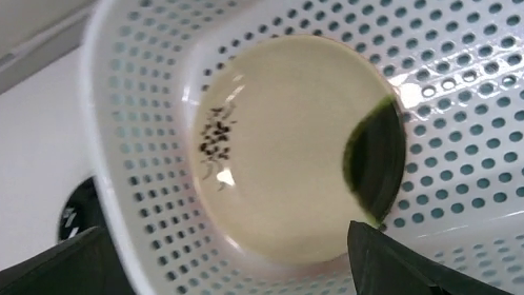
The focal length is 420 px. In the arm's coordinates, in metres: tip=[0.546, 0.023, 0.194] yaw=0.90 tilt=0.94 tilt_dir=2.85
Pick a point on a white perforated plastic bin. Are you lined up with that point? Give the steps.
White perforated plastic bin: at (462, 11)
Spot straight below the gripper: (331, 204)
Offset right in the picture ~ 0.077 m
Offset up in the picture ~ 0.116 m
Picture right, in the arm's axes = (cos(yaw), sin(yaw)) = (cos(0.90), sin(0.90)) = (0.622, 0.783)
Picture up, in the arm's axes = (-sin(yaw), cos(yaw)) = (-0.783, 0.622)
Move = offset right * picture right + offset up * picture up = 0.077 * (0.622, 0.783) + 0.116 * (-0.783, 0.622) = (-0.043, 0.132) m
New position = tip + move = (0.546, 0.023) + (-0.043, 0.132) = (0.503, 0.155) m
Length of the move = sqrt((-0.043)**2 + 0.132**2) = 0.139 m
Lined up (within 0.02 m)? 0.139 >= 0.02, so no
